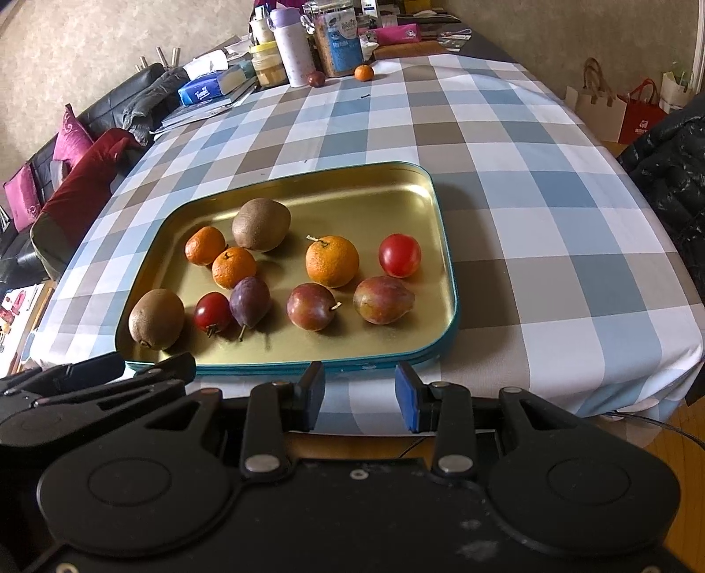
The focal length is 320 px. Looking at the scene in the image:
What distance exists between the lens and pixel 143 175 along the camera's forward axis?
0.55 m

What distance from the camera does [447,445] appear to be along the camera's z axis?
0.06 meters

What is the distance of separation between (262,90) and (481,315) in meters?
0.75

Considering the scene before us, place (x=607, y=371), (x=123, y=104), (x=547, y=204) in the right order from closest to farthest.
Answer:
(x=607, y=371)
(x=547, y=204)
(x=123, y=104)

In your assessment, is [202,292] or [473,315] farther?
[202,292]

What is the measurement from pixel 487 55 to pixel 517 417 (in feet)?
2.80

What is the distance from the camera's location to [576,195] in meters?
0.29

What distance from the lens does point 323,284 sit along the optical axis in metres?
0.27

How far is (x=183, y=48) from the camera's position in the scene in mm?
1381

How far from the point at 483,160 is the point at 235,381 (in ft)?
1.16

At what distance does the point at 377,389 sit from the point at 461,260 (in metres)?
0.13

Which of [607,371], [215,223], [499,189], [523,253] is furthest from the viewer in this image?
[215,223]

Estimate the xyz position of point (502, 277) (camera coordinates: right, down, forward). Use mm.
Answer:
(119, -10, 256)

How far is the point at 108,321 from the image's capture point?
0.32 meters

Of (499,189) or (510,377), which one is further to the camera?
(499,189)

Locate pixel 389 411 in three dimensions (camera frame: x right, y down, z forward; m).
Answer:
(0.021, 0.084, 0.217)

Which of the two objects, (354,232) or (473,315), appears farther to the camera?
(354,232)

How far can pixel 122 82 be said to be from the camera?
1478 millimetres

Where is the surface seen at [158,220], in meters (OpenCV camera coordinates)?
(-0.301, -0.103, 0.417)

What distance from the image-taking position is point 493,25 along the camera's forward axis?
3.980 ft

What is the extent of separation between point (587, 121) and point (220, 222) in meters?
2.11

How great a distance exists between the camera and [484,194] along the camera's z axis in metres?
0.32

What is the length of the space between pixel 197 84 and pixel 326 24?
384 millimetres
